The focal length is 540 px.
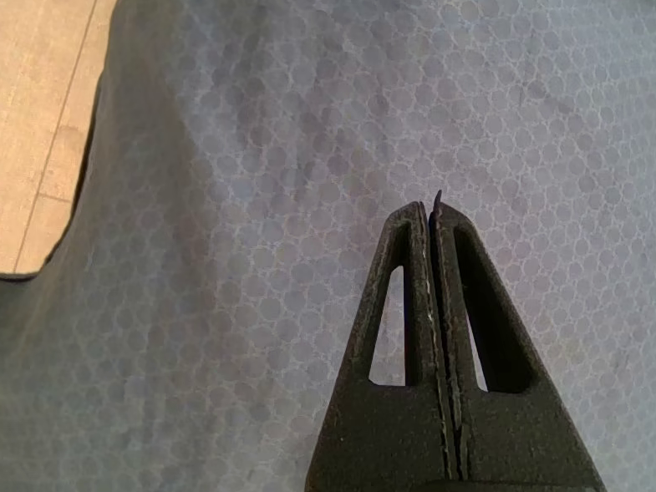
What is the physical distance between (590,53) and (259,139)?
0.131 metres

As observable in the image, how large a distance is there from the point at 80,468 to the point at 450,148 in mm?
162

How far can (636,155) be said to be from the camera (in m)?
0.209

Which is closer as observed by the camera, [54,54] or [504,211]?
[504,211]

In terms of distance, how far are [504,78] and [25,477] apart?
217 millimetres

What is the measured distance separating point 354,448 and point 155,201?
0.134 meters

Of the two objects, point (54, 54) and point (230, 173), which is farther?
point (54, 54)

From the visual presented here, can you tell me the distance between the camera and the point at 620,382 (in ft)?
0.715

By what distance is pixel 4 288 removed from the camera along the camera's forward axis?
307 millimetres

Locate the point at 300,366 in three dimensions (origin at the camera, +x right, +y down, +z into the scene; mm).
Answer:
(-8, 38, 172)

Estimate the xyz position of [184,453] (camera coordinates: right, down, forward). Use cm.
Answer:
(-4.5, 6.6, 17.7)

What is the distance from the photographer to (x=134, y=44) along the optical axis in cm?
20.1

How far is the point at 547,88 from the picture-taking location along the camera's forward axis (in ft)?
0.626

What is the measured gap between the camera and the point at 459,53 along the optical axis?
17.8cm

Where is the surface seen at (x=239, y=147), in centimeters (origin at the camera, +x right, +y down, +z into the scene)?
(-2.7, -3.1, 17.3)

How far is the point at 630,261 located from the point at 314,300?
5.27 inches

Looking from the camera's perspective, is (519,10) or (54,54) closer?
(519,10)

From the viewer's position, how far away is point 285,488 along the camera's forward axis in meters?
0.181

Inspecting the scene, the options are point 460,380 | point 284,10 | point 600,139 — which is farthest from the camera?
point 600,139

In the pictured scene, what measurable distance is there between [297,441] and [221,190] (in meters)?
0.083

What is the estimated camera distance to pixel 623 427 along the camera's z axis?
0.223 metres

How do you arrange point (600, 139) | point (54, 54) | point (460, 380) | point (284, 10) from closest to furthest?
point (460, 380)
point (284, 10)
point (600, 139)
point (54, 54)

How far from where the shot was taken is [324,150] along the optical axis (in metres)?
0.173
